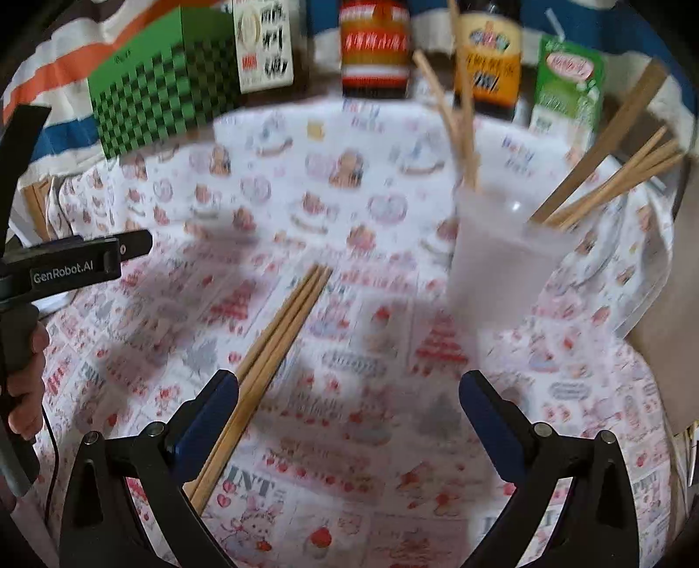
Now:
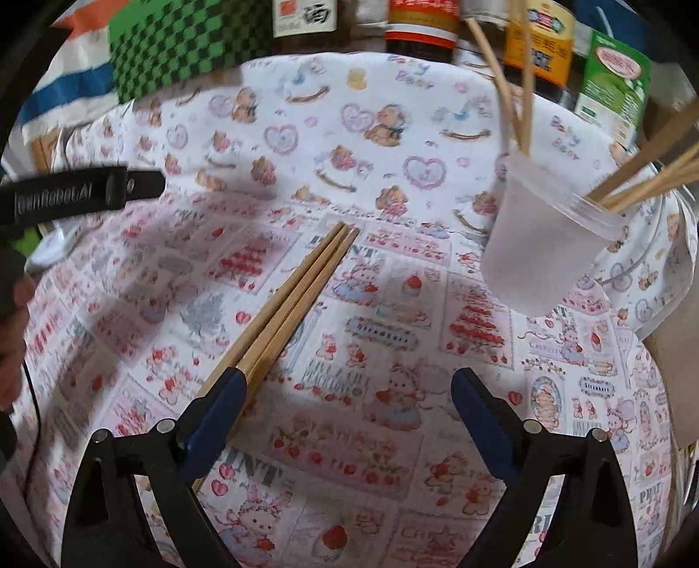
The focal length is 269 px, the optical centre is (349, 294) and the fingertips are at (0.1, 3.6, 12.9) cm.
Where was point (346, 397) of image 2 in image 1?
[324, 420]
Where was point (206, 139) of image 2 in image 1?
[189, 192]
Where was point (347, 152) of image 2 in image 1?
[316, 197]
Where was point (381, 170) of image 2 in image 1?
[347, 211]
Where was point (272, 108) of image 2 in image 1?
[244, 161]
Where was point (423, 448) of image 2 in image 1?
[393, 460]
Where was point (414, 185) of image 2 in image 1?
[379, 222]
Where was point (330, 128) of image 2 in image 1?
[298, 177]
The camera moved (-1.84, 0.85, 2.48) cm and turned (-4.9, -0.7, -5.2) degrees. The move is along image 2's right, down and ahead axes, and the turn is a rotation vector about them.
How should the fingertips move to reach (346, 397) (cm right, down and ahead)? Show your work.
Same point in image 1: (324, 420)
Lens distortion: too large to triangulate
Estimated depth ≈ 13.3 cm
Right of the camera ≈ -0.1 cm
Down from the camera ≈ 5.3 cm
Offset = (right, down, depth) - fingertips = (-0.1, 5.3, 13.3) - (0.1, 3.6, 12.9) = (-0.2, 1.7, 0.4) cm
Between the fingers? maybe
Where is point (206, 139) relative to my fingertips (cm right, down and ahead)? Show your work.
Same point in image 1: (189, 192)
Lens distortion: too large to triangulate
Estimated depth ≈ 21.9 cm
Right of the camera ≈ -15.2 cm
Down from the camera ≈ -16.5 cm
Offset = (right, down, depth) - fingertips = (-15.2, -16.5, 21.9) - (0.1, 3.6, 12.9) = (-15.3, -20.1, 9.0) cm
Between the fingers? no
